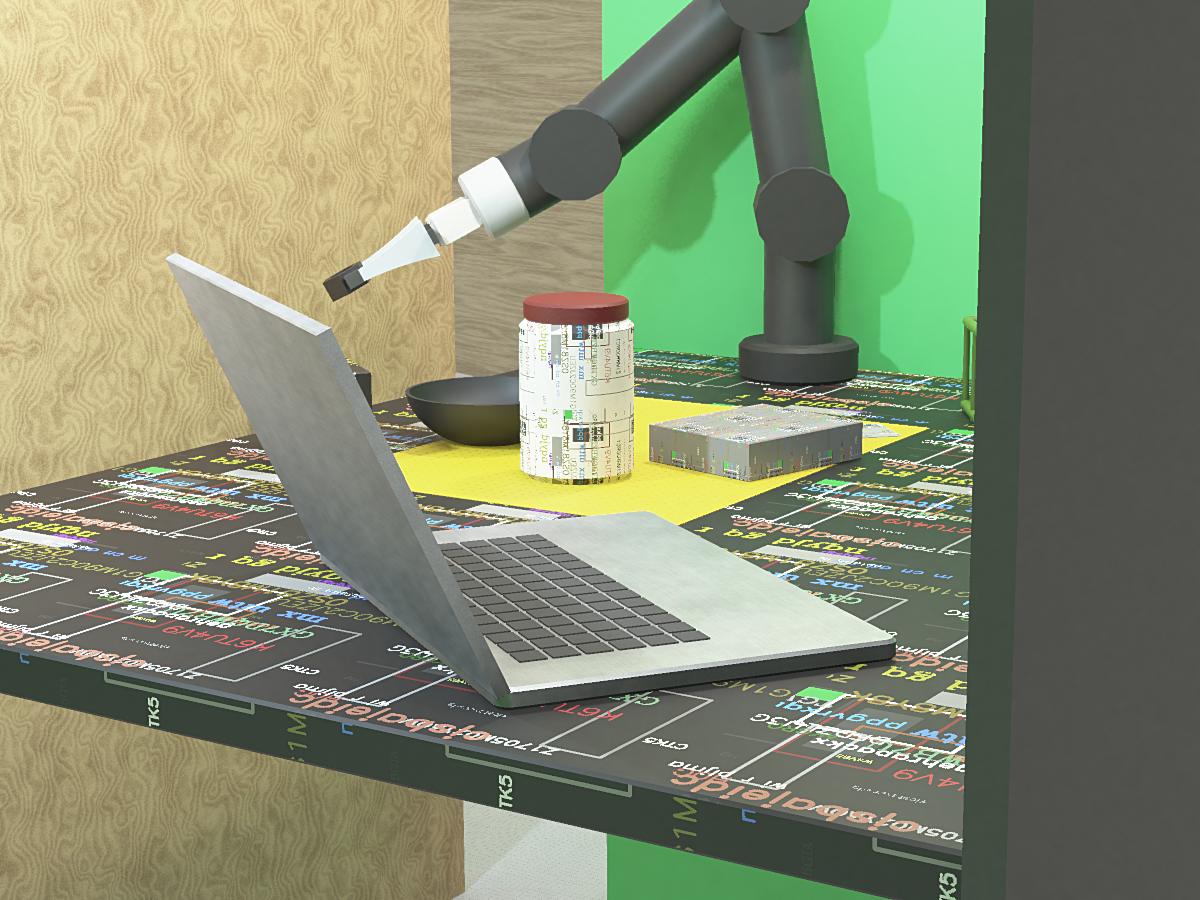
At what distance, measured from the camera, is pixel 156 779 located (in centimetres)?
214.0

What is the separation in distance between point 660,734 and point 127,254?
107.4cm

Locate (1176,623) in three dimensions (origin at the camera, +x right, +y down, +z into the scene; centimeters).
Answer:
(27.8, 8.4, 109.5)

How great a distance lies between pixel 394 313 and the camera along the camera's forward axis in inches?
93.35

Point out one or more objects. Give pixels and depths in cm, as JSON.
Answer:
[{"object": "bowl", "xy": [469, 417], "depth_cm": 178.4}, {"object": "nut", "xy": [340, 284], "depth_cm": 212.8}]

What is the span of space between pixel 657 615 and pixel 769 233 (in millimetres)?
854

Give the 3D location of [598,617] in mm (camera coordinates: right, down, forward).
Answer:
(-1, 94, 1278)

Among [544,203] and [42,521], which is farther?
[544,203]

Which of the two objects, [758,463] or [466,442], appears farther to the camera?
[466,442]

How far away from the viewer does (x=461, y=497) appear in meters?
1.64

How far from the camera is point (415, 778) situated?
1.12 meters

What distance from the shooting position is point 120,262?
2.03 m

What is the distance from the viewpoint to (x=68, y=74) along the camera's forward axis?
1955 millimetres

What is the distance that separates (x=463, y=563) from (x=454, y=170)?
469.4 cm

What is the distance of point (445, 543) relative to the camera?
1.45 metres

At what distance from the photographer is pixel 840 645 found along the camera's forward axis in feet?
4.02

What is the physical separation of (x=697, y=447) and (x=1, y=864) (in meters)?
0.75

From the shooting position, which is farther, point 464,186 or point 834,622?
point 464,186
